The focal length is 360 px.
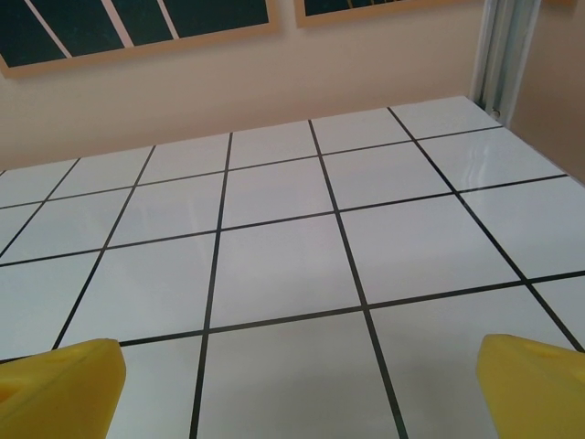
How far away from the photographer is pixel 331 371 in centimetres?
19.4

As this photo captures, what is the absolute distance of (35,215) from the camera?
36.6 centimetres

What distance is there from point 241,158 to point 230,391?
26.4cm

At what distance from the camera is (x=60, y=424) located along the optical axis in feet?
0.231

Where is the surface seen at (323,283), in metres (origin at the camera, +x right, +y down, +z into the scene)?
(0.021, 0.041, 0.242)

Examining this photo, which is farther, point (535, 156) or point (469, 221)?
point (535, 156)

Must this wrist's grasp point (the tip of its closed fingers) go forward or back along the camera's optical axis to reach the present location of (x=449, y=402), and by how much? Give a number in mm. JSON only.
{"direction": "forward", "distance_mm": 80}

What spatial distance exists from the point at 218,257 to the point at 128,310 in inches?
2.85

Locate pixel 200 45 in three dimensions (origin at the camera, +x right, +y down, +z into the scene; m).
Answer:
(-0.108, -0.210, 0.422)

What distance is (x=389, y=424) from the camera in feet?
0.555

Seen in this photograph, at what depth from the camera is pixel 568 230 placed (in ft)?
0.815

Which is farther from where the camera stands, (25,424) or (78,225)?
(78,225)

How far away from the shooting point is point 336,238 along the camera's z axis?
0.276 meters

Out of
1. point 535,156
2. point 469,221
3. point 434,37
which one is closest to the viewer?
point 469,221

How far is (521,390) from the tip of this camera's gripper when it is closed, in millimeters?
50

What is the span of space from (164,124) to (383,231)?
1.101 feet

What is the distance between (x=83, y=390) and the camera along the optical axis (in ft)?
0.255

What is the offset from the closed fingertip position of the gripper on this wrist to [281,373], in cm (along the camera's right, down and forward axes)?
(-0.8, 4.8, 10.4)

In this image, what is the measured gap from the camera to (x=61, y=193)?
0.395 m

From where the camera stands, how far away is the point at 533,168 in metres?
0.311

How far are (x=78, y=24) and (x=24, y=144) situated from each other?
178mm

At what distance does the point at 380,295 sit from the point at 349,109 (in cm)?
31.4

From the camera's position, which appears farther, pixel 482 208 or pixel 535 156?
pixel 535 156

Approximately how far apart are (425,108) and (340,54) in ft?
0.403

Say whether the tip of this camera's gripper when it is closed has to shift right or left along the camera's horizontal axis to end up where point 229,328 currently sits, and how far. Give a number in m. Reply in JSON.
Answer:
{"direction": "left", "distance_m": 0.041}

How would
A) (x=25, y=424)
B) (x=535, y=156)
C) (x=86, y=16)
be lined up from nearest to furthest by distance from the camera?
(x=25, y=424) < (x=535, y=156) < (x=86, y=16)

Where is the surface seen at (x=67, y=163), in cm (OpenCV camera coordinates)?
(-28.7, -7.7, 45.7)
